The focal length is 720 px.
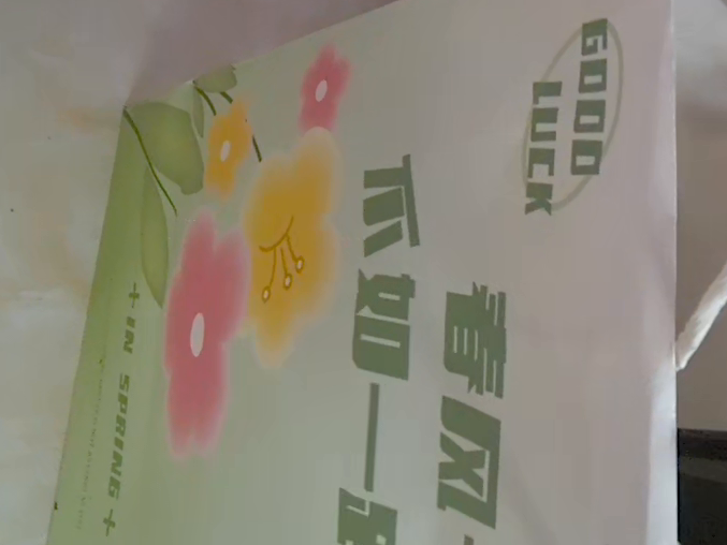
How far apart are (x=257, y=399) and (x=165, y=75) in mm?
173

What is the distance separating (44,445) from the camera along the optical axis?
322mm

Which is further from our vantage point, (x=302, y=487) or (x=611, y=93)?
(x=302, y=487)

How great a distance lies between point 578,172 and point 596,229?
0.011 meters

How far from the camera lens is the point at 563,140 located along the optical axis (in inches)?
4.96

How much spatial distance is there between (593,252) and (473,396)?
0.127 ft

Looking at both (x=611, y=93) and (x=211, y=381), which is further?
(x=211, y=381)

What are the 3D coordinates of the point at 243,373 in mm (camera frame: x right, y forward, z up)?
(-28, 221, -25)

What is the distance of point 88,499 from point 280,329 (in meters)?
0.126

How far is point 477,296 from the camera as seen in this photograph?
143 mm

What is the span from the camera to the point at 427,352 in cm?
15.5

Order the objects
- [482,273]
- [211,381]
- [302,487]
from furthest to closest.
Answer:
[211,381] → [302,487] → [482,273]

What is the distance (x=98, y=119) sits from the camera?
1.069ft

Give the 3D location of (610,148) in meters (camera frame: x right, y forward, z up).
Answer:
(0.041, 0.116, 0.020)

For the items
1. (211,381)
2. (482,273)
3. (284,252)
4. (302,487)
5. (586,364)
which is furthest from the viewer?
(211,381)

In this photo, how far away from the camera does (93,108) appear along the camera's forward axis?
0.324m

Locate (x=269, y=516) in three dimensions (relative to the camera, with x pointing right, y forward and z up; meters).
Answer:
(-0.019, 0.202, -0.055)

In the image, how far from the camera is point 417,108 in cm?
16.7

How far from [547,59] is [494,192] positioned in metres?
0.026

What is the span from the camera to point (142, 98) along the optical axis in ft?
1.093

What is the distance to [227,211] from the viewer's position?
0.797ft

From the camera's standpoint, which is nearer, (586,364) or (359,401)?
(586,364)

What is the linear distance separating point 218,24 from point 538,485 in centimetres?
27.6
